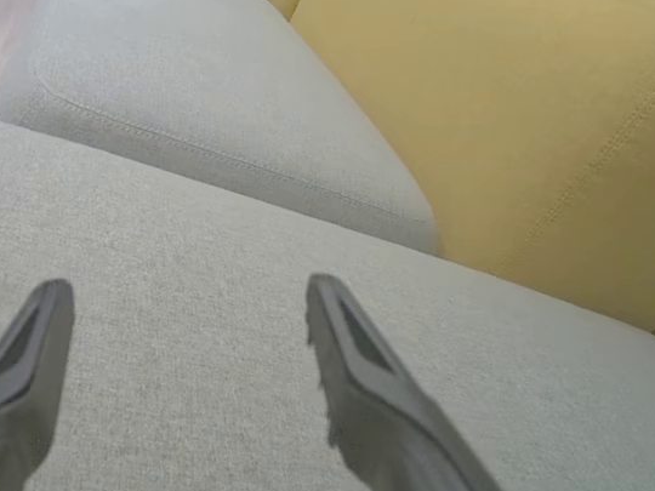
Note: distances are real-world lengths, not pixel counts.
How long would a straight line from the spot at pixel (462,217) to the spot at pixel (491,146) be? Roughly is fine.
~99 millimeters
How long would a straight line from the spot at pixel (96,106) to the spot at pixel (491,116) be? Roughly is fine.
~528 millimeters
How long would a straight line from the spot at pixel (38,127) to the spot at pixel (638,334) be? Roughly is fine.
~663 millimeters
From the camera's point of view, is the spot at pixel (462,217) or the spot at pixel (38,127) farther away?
the spot at pixel (462,217)
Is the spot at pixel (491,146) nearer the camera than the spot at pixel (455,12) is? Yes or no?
yes
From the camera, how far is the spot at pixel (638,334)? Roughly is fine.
~706 millimeters
